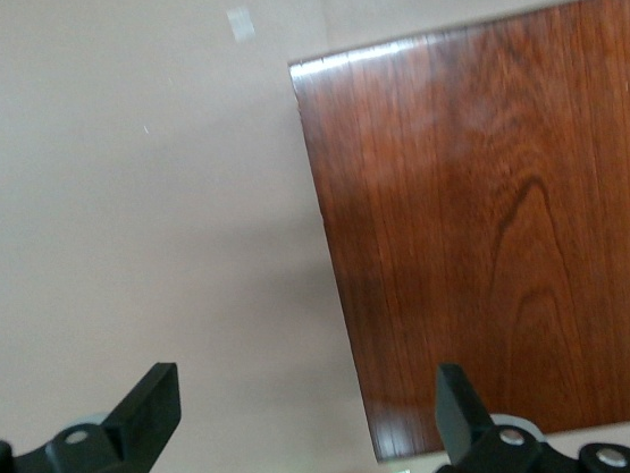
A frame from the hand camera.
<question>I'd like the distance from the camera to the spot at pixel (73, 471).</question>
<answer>The camera is 97 mm from the spot at pixel (73, 471).</answer>
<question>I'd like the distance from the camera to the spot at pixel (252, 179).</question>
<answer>The camera is 535 mm from the spot at pixel (252, 179).</answer>
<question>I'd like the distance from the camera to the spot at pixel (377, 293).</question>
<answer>The camera is 343 mm from the spot at pixel (377, 293).</answer>
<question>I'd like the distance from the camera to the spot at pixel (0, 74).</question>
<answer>The camera is 510 mm from the spot at pixel (0, 74).</answer>
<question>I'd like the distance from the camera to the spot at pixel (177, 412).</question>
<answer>The camera is 152 mm from the spot at pixel (177, 412).</answer>
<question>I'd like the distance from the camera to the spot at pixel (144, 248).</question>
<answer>The camera is 564 mm from the spot at pixel (144, 248).</answer>
